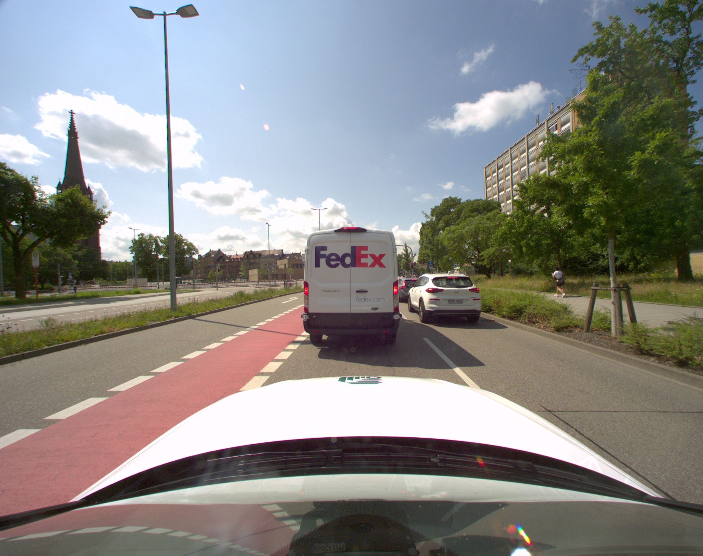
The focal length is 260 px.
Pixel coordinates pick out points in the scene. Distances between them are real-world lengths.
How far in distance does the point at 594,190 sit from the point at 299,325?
8.35 meters

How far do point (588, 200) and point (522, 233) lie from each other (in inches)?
549

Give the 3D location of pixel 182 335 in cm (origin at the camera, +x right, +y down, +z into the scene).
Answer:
(-473, 158, 718)

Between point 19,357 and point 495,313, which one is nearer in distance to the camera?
point 19,357

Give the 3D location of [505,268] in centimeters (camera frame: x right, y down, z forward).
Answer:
(3004, -160, 5309)

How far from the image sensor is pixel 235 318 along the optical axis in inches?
392

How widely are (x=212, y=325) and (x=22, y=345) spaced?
12.4ft

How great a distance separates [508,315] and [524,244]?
371 inches

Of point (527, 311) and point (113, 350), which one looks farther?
point (527, 311)

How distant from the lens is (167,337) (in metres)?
6.95

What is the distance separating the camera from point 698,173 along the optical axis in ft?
17.3

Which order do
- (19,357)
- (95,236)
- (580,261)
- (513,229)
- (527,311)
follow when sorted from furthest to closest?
(580,261), (95,236), (513,229), (527,311), (19,357)

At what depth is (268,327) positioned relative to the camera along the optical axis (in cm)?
823

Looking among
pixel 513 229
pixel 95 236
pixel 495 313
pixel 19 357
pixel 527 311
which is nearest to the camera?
pixel 19 357

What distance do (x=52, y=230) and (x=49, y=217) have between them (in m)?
1.04

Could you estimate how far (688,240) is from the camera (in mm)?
11976

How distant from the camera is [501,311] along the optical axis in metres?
9.11

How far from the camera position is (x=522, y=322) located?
26.6 feet

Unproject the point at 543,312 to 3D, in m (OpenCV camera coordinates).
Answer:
(5.38, 1.02, 7.59)

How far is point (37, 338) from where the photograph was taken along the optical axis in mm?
5963

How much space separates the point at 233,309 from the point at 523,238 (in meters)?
17.8

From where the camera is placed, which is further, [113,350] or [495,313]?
[495,313]

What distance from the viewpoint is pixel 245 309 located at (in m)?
12.7
